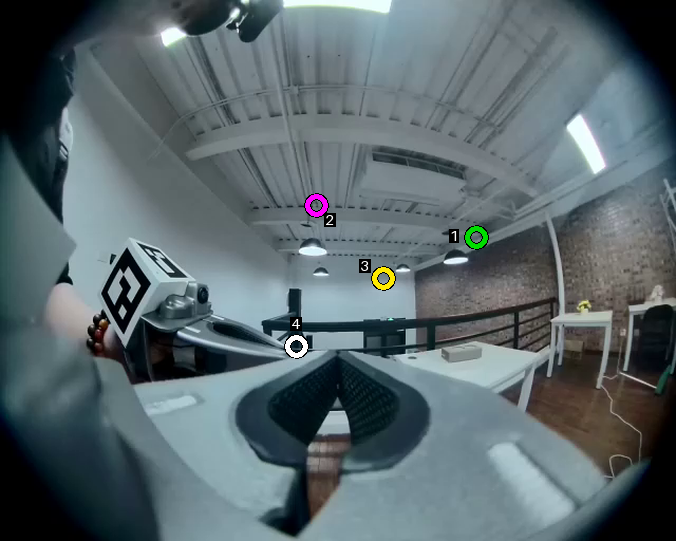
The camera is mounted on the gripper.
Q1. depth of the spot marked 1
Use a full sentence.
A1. The estimated depth of the spot marked 1 from the camera is 360 cm.

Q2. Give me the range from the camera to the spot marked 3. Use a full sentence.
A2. The camera's distance to the spot marked 3 comes out to 551 cm.

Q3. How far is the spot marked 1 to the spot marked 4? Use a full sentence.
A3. The distance separating the spot marked 1 and the spot marked 4 is roughly 511 cm.

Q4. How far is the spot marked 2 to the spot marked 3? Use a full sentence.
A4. Between the spot marked 2 and the spot marked 3, the distance is 354 cm.

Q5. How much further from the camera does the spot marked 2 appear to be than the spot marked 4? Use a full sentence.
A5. Relative to the spot marked 4, the spot marked 2 is further back by 97 cm.

